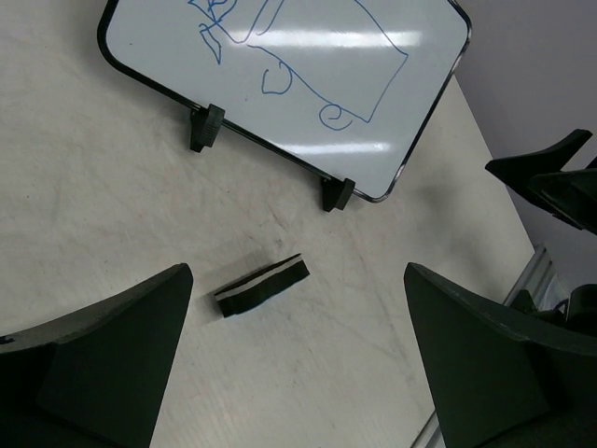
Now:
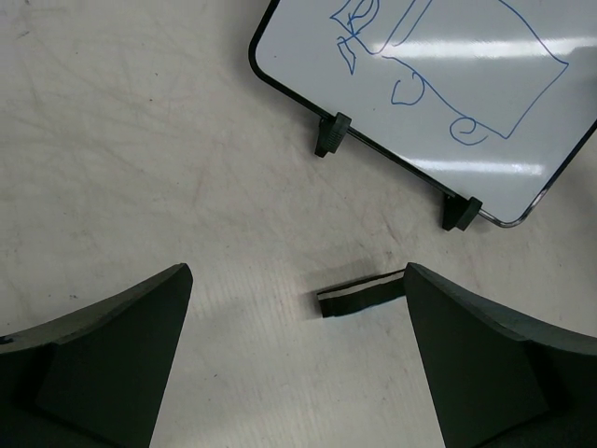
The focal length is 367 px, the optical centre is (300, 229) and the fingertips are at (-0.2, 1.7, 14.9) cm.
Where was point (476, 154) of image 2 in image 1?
[344, 138]
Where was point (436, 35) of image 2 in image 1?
[296, 24]
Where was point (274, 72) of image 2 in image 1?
[132, 61]
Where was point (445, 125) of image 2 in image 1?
[314, 112]
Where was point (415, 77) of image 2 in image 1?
[282, 66]
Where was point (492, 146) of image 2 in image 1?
[356, 129]
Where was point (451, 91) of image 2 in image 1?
[316, 79]
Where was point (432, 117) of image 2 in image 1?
[302, 105]
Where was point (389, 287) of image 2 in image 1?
[285, 275]
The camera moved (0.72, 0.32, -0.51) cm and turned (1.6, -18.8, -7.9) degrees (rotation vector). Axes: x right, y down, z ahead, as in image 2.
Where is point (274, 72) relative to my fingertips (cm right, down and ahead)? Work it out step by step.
In image 1: (132, 61)
Lens distortion: small, but the parallax is too slight for a reliable depth
Estimated depth ≈ 27.9 cm
Right of the camera = (x - centre x) × depth / focal length = (274 - 300) × 27.9 / 367 = -2.0 cm
Down from the camera = (y - centre y) × depth / focal length = (72 - 229) × 27.9 / 367 = -11.9 cm
Offset = (right, down, depth) - fingertips = (-2.0, -11.9, 27.9) - (-0.2, 1.7, 14.9) = (-1.8, -13.6, 13.0) cm
If I closed now, would that point be between the fingertips? no
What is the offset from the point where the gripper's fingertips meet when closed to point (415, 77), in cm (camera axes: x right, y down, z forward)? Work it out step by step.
In image 1: (282, 66)
Lens distortion: small, but the parallax is too slight for a reliable depth
Estimated depth ≈ 29.2 cm
Right of the camera ≈ 9.2 cm
Down from the camera ≈ -12.3 cm
Offset = (right, down, depth) - fingertips = (9.2, -12.3, 29.2) - (-0.2, 1.7, 14.9) = (9.4, -14.0, 14.3) cm
If I closed now, would that point be between the fingertips? no
